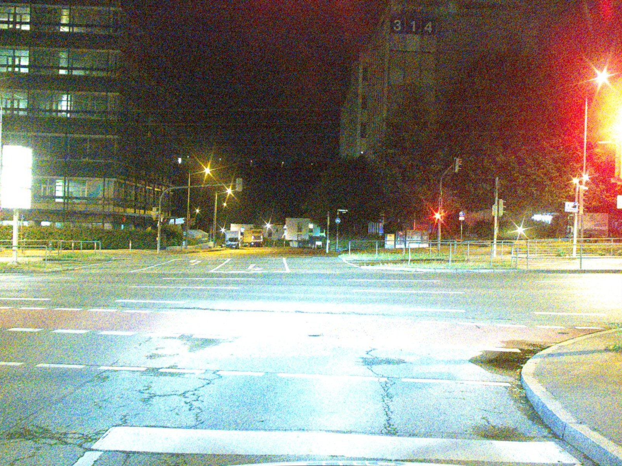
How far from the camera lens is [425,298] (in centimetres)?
1526

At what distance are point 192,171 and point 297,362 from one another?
205 feet

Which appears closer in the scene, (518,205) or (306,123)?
(306,123)

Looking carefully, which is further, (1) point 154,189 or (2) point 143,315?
(1) point 154,189

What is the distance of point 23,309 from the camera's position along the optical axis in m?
12.1

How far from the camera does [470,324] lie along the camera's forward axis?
11.3m

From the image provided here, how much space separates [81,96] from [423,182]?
3264cm

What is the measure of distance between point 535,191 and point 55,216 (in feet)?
142

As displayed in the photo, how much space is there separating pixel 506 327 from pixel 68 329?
286 inches

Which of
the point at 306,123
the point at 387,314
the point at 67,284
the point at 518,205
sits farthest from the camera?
the point at 518,205

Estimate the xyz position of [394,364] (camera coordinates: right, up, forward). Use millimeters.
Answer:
(1024, -1528, 7658)

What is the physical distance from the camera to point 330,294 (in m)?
15.8

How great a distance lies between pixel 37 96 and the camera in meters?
59.4

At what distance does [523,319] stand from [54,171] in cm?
5554

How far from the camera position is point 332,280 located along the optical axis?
20.0 metres

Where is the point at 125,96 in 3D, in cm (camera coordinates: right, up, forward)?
(-1798, 1263, 6120)

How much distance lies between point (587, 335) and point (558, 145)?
4303cm

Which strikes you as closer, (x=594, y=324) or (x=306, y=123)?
(x=594, y=324)

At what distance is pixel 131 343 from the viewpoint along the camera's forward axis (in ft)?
28.1

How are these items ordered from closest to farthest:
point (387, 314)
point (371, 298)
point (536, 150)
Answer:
point (387, 314)
point (371, 298)
point (536, 150)

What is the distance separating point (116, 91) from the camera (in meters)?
59.3

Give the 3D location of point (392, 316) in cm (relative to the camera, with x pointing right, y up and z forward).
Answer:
(157, -153, 1203)

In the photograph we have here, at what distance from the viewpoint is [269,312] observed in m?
12.4
